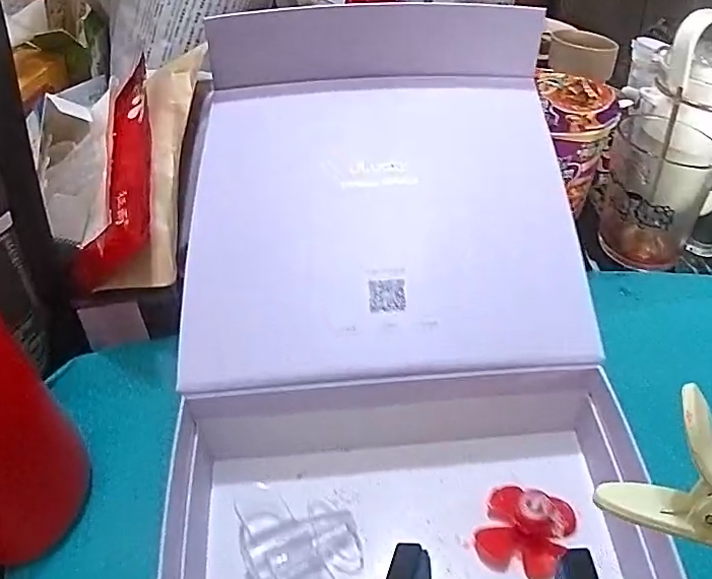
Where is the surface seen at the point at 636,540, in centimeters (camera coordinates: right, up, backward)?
(13.2, -11.9, -25.8)

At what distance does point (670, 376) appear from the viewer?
1.186 ft

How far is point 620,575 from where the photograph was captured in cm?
26.6

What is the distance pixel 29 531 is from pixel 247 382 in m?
0.151

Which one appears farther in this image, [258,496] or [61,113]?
[61,113]

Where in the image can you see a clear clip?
(295, 553)

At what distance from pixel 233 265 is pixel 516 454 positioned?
7.47 inches

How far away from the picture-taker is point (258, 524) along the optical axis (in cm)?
30.8

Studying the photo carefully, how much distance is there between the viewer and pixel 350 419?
1.064ft

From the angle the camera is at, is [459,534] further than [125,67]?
No

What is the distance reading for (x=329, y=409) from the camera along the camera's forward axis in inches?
12.61

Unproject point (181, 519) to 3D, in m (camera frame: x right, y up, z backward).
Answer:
(-0.086, -0.104, -0.273)

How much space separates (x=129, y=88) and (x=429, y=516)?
0.342m

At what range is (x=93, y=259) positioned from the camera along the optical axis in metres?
0.377

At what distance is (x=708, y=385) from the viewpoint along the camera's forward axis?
1.162 ft

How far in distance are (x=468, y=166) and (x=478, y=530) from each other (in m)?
0.211

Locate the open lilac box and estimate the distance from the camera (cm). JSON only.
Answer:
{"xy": [173, 527], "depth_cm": 26.2}

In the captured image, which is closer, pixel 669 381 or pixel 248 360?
pixel 248 360

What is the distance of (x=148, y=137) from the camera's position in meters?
0.390
